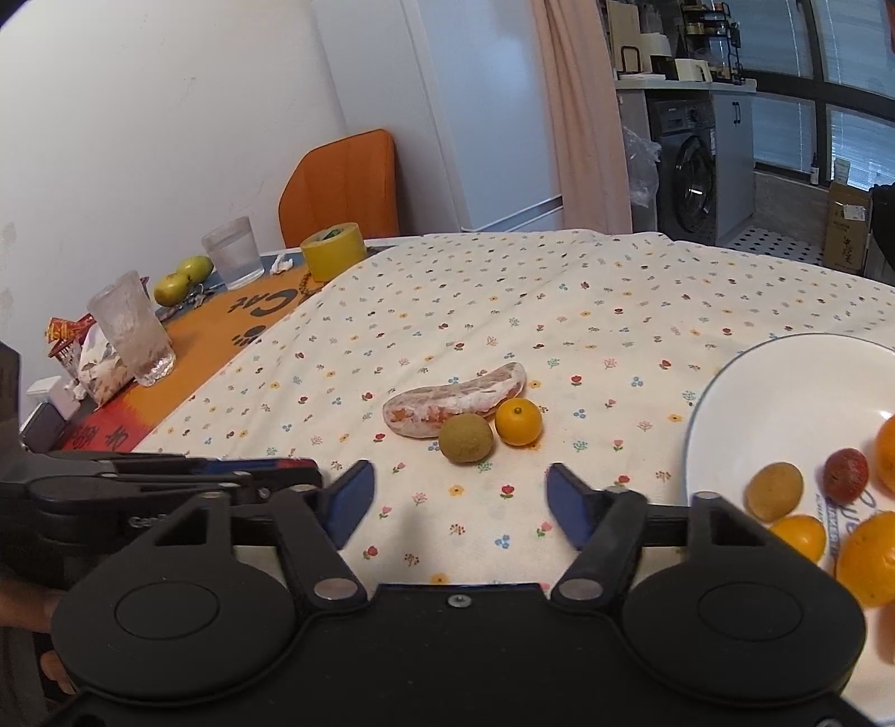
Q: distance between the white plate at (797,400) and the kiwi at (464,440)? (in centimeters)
18.0 cm
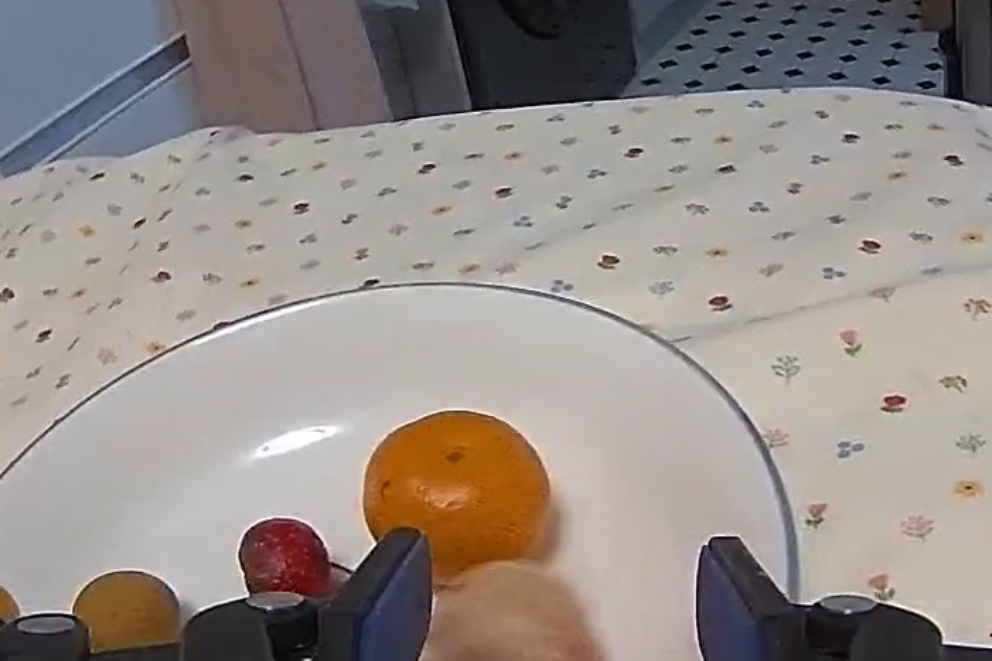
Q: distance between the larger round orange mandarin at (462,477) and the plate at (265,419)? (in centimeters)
8.2 cm
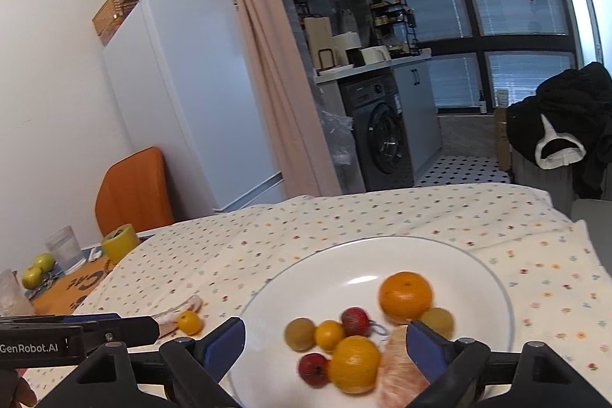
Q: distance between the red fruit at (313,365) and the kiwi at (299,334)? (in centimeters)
3.4 cm
